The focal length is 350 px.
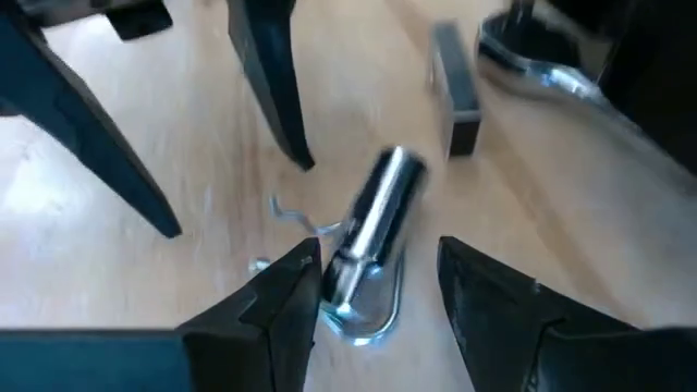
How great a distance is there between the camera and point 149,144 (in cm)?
17.9

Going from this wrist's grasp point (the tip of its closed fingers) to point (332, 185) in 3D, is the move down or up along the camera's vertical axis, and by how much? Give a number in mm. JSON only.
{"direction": "up", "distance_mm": 22}

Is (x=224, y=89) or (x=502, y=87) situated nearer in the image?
(x=502, y=87)

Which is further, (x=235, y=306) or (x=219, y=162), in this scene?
(x=219, y=162)

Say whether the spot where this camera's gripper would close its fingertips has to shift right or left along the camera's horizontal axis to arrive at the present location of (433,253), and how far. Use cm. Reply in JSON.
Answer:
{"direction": "right", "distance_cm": 2.0}

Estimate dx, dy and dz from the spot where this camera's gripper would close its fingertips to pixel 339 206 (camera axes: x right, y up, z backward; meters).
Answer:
(-0.014, 0.013, -0.033)

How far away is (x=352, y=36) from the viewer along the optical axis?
211 mm

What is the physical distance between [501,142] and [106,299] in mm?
169

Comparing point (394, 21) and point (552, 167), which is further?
point (394, 21)

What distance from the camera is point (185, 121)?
0.185m

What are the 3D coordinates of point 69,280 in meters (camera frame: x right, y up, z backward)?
(-0.110, -0.034, -0.138)

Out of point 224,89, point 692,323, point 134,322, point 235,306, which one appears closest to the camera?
point 235,306

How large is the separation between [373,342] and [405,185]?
0.052m

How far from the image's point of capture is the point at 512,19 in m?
0.163

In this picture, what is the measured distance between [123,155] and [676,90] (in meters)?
0.160

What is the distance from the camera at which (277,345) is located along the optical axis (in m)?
0.062

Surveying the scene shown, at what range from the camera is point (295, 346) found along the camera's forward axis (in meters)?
0.074

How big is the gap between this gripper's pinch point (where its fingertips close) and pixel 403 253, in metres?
0.021

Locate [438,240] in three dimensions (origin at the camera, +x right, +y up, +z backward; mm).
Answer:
(33, -17, -128)

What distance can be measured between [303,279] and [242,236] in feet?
0.230

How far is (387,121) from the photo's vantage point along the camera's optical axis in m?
0.166

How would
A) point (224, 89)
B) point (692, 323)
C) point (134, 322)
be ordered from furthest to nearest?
point (224, 89) > point (134, 322) > point (692, 323)

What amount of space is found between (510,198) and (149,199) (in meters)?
0.126

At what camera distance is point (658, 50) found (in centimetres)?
10.1

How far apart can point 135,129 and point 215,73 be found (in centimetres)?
5.4

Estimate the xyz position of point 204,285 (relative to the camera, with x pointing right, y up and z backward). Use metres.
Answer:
(-0.053, -0.034, -0.130)

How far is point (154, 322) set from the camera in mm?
124
